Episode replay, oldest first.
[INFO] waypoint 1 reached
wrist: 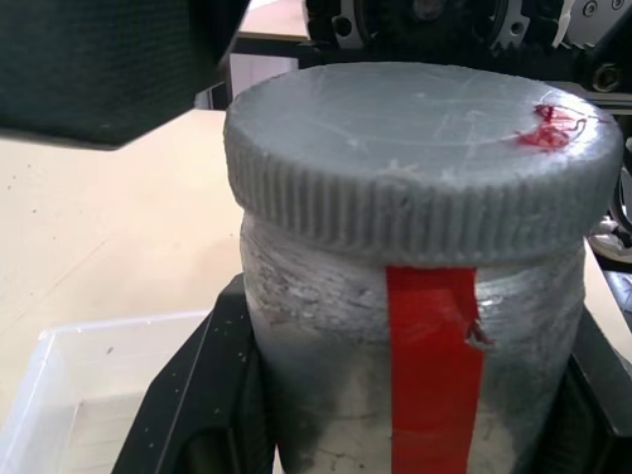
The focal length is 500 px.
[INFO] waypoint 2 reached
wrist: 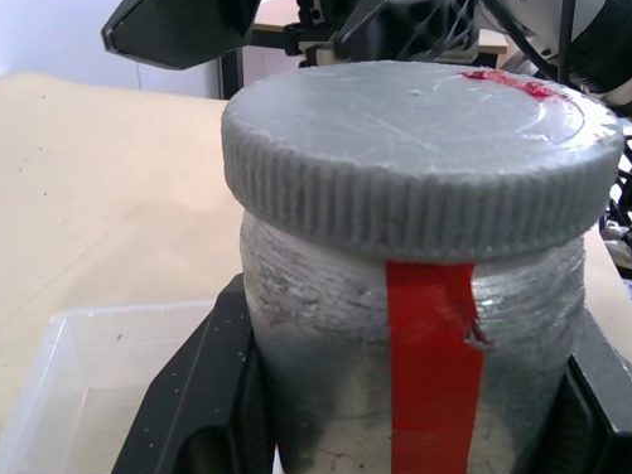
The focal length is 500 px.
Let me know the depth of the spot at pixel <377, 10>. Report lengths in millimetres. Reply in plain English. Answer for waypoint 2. Roughly 106 millimetres from the viewpoint.
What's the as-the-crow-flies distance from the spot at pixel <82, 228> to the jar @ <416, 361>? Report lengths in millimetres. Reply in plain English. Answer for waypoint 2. Around 440 millimetres, point to point.
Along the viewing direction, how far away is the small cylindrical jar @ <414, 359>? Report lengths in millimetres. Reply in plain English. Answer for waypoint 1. Roughly 56 millimetres from the viewpoint.
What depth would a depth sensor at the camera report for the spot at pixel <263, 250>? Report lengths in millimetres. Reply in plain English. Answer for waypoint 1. 61 millimetres from the camera.
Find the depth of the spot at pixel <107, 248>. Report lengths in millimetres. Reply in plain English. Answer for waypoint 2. Somewhere near 414 millimetres.
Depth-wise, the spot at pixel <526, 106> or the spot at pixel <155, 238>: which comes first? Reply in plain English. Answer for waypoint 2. Should be the spot at pixel <526, 106>.
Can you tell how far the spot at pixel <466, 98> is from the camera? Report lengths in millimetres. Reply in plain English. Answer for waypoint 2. Looks like 66 millimetres.
